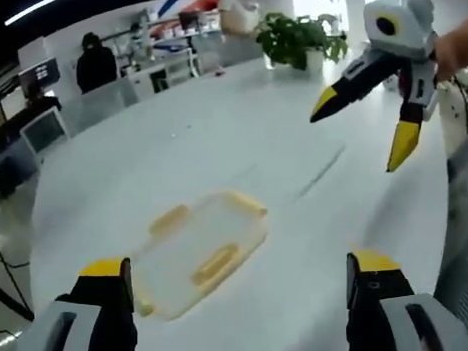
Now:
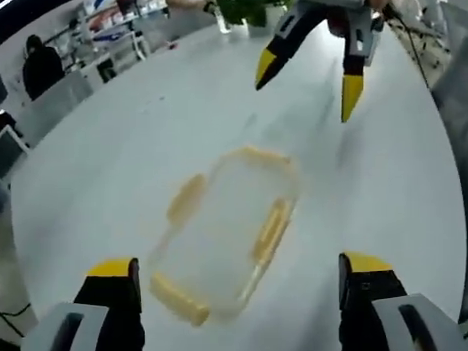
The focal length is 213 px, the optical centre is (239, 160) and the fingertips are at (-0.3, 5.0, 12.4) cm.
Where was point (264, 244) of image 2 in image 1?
[205, 275]
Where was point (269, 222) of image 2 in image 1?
[214, 259]
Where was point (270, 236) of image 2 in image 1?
[214, 270]
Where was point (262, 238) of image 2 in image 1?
[203, 269]
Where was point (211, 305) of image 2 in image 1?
[156, 305]
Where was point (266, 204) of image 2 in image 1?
[220, 244]
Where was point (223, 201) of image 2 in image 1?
[196, 232]
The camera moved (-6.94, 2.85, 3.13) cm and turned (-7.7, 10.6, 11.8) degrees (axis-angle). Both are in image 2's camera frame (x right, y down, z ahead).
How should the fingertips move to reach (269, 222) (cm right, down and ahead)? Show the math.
In image 1: (214, 259)
Lens distortion: small
With the camera's turn undone = (214, 259) rotated by (7.7, -10.6, -11.8) degrees = (193, 235)
Shift in x = 193 - 269 = -76 px
Pixels from centre = 193 - 239 = -46 px
Depth = (focal length · move right - pixels from centre · move ahead) / shift = (213 · (-6.94) - (-46) · 3.13) / (-76) = (-1478.22 - (-143.98)) / (-76) = -1334.24 / (-76) = 17.6 cm
Right of the camera ≈ 2.6 cm
Down from the camera ≈ 5.4 cm
From the fingertips = (right, down, depth) - fingertips = (2.6, 5.4, 17.6) - (-0.3, 5.0, 12.4) = (2.9, 0.4, 5.2) cm
Between the fingers? no
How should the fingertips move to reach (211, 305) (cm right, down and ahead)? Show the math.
In image 1: (156, 305)
Lens distortion: too large to triangulate
Estimated depth ≈ 15.4 cm
Right of the camera ≈ -2.4 cm
Down from the camera ≈ 12.8 cm
From the fingertips = (right, down, depth) - fingertips = (-2.4, 12.8, 15.4) - (-0.3, 5.0, 12.4) = (-2.1, 7.8, 3.0) cm
Between the fingers? no
